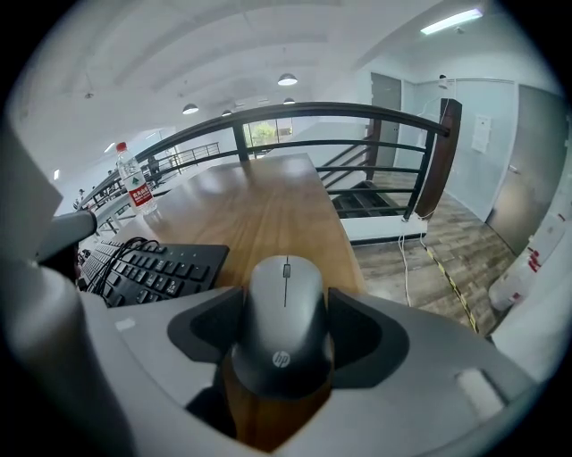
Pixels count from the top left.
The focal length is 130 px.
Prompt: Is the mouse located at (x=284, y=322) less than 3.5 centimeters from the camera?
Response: No

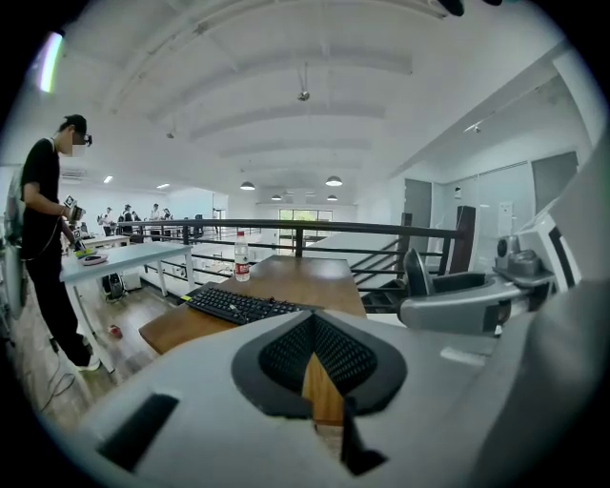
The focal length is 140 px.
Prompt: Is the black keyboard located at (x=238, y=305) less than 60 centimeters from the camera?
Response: Yes

